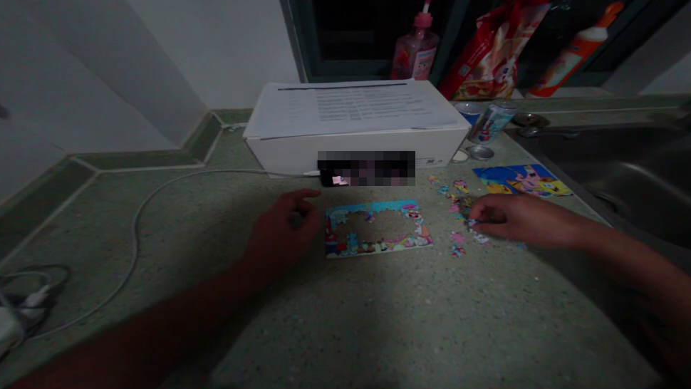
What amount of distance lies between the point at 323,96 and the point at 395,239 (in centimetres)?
35.0

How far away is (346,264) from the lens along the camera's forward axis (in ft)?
1.034

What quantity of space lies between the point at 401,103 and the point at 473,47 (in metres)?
0.274

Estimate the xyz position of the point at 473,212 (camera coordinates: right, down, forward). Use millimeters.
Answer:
(194, 37, 321)

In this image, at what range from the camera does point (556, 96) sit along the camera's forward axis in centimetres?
52.7

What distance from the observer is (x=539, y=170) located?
1.324 feet

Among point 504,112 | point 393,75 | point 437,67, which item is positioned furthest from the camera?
point 437,67

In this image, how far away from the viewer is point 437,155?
392 millimetres

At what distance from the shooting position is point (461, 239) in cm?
32.3

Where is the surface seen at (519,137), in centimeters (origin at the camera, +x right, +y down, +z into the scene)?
(42.0, -18.1, 47.4)

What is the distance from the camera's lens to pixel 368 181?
37.5 cm

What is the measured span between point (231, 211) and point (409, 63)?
0.513m

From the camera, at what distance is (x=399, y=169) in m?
0.375

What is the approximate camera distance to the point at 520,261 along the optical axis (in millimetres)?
297

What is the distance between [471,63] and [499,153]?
0.273 metres

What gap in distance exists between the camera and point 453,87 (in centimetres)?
49.3

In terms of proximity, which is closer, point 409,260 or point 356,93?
point 409,260

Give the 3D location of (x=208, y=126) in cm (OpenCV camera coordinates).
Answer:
(-29.3, -19.6, 49.0)

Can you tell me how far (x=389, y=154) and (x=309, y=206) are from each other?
177 millimetres

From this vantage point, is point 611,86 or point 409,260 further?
point 611,86

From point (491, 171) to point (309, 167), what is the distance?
13.83 inches

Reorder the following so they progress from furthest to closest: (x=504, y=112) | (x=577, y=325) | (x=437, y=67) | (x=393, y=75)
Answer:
(x=437, y=67)
(x=393, y=75)
(x=504, y=112)
(x=577, y=325)
